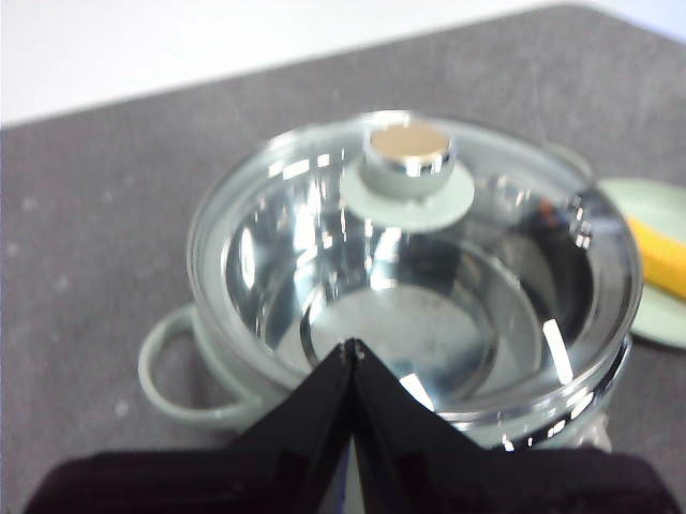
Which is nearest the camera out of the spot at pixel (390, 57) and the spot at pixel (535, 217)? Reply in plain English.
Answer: Pretty sure it's the spot at pixel (535, 217).
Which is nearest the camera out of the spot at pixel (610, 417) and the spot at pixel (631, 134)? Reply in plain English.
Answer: Pretty sure it's the spot at pixel (610, 417).
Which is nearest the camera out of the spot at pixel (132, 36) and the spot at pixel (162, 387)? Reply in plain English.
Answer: Pretty sure it's the spot at pixel (162, 387).
